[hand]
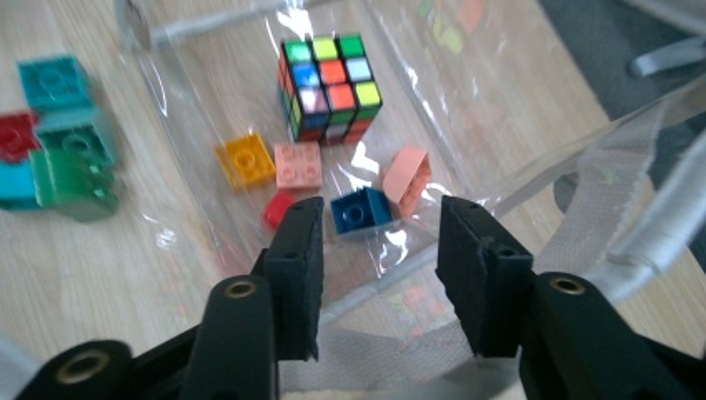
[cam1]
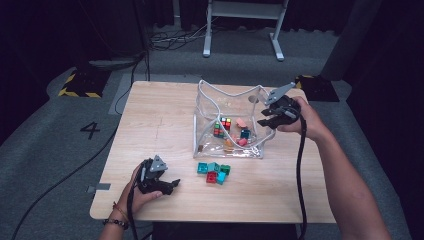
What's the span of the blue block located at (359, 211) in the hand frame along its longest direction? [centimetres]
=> 4.0 cm
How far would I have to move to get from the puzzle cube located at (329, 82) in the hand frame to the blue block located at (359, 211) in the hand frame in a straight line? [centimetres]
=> 8.8 cm
